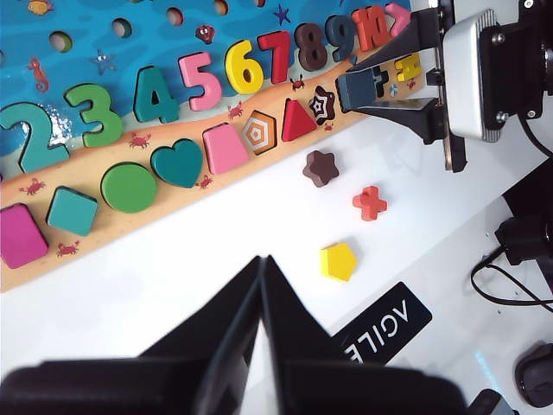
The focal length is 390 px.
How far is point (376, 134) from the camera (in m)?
0.39
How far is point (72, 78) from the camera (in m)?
0.23
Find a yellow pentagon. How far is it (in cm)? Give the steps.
Location: (338, 260)
Edge pixels: (319, 263), (357, 261)
Apparent size = √((357 - 319)² + (263 - 261)²) = 38 px
Actual size ≈ 3.4 cm
Distance from the camera = focal length · actual size / apparent size = 390 · 3.4 / 38 = 34.9 cm
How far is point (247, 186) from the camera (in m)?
0.31
